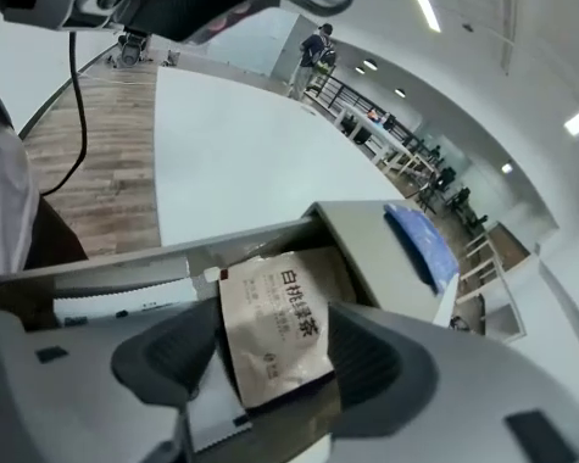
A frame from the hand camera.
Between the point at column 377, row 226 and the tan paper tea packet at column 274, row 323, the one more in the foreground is the tan paper tea packet at column 274, row 323.
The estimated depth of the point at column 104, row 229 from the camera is 65.6 cm.
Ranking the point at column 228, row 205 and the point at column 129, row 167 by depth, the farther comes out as the point at column 129, row 167.
